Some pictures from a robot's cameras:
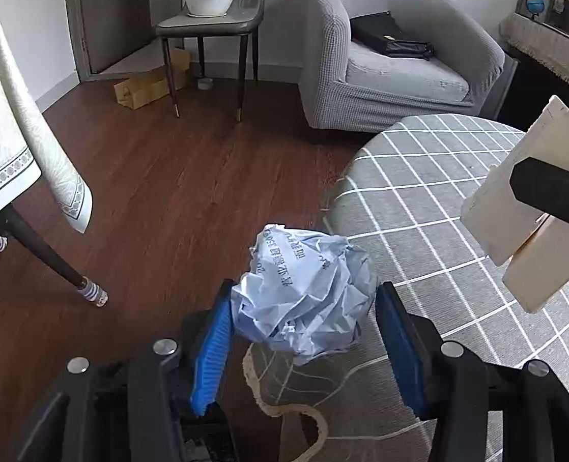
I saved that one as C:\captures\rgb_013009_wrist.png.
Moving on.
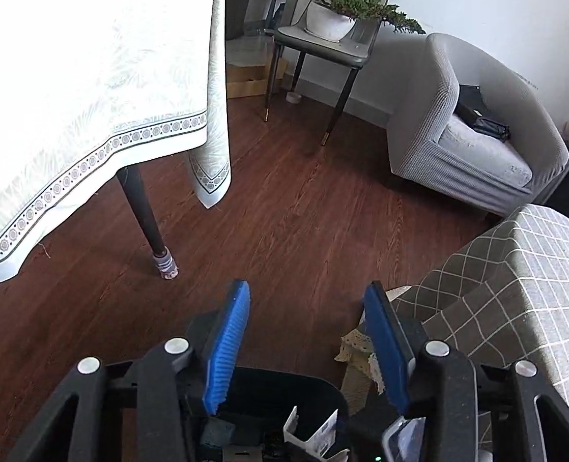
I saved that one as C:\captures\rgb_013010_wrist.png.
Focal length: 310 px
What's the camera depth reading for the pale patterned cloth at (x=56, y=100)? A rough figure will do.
8 in
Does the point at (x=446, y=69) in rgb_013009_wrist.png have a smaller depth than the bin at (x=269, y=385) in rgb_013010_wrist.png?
No
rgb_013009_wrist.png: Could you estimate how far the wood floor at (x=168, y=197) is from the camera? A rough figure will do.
38 in
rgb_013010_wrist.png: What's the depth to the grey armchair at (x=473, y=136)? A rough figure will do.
39 in
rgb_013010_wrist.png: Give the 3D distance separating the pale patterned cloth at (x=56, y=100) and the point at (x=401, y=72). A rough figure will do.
63 in
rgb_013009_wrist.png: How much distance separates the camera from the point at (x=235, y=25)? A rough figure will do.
38 in
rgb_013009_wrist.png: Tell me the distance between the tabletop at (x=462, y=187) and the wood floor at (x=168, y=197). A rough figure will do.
35 in
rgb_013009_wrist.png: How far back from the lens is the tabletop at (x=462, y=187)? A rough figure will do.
10 in
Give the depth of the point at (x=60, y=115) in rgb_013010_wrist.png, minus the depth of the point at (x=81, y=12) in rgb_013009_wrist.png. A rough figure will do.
-45 in
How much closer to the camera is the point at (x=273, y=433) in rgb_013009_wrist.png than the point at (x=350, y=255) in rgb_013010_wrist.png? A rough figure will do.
16 in
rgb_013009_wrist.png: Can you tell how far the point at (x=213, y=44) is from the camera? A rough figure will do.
56 in
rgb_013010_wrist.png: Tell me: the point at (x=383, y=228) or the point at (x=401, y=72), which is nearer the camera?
The point at (x=383, y=228)
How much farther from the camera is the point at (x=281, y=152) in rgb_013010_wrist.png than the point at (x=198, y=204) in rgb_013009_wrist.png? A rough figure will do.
12 in
